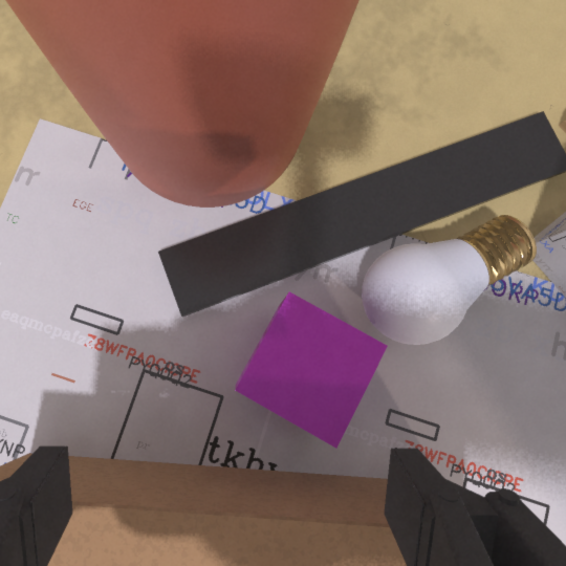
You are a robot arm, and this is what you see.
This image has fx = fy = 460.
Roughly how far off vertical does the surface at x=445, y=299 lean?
About 72°
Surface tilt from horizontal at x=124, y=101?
About 87°
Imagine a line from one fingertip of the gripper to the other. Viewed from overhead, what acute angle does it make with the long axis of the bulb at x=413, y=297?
About 29°
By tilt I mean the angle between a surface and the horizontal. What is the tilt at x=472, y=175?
About 0°
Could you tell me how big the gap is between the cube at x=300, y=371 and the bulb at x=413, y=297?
About 0.3 inches
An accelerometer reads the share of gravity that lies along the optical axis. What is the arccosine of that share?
About 11°
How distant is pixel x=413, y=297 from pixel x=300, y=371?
About 2.1 inches
